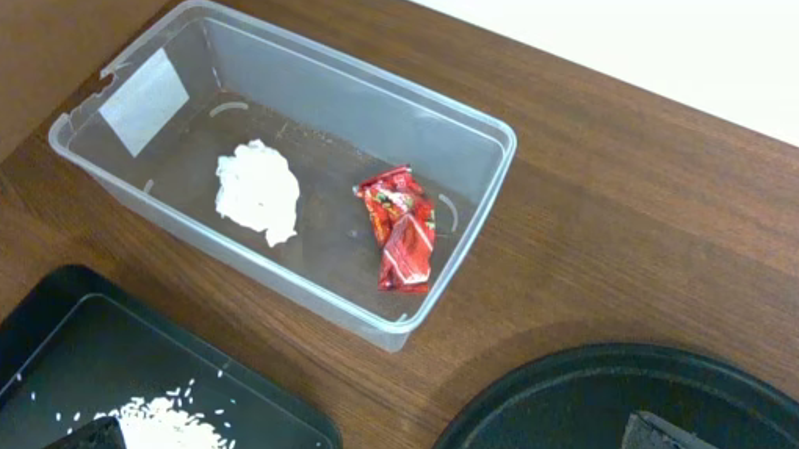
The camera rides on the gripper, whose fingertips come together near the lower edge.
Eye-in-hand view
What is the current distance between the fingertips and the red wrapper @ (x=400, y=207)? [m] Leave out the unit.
0.340
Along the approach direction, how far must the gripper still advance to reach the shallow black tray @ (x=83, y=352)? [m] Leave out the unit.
0.256
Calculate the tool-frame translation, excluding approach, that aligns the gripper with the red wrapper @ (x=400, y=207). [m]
right: 0.017 and down: 0.074
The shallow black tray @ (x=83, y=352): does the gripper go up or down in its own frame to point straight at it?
down
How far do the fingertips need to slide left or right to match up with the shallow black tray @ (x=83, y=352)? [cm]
left: 23.4
